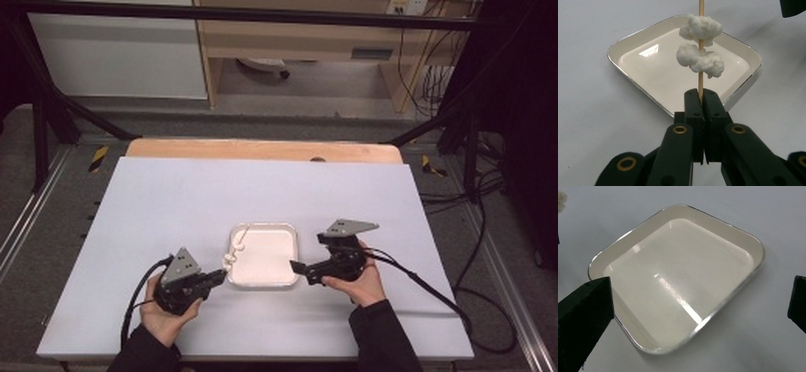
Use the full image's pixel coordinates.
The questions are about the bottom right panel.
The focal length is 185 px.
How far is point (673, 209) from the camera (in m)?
0.25
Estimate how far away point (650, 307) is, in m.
0.18
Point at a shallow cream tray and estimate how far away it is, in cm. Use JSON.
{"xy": [682, 279], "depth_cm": 19.1}
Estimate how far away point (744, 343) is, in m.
0.14
